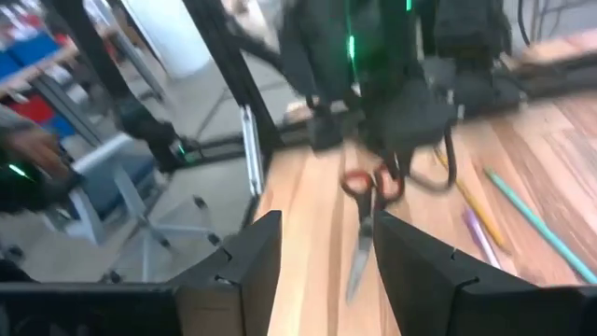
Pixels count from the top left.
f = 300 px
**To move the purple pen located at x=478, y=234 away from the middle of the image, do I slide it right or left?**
Right

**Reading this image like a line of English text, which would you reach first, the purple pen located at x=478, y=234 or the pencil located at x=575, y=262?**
The purple pen

